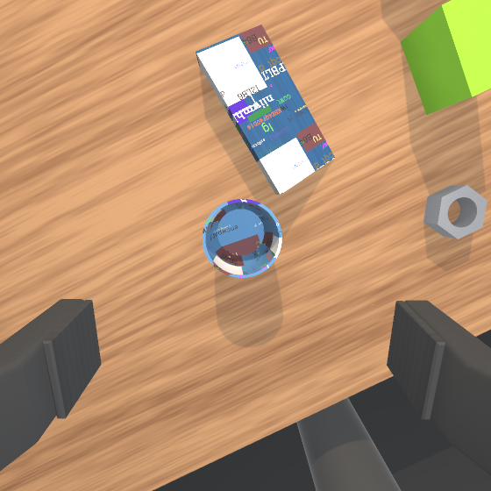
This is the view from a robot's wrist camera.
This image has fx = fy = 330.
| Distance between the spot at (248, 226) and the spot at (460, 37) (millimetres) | 194 |
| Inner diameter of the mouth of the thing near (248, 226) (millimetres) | 53 |
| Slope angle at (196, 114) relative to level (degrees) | 0 |
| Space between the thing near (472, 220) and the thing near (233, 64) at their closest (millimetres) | 89 |
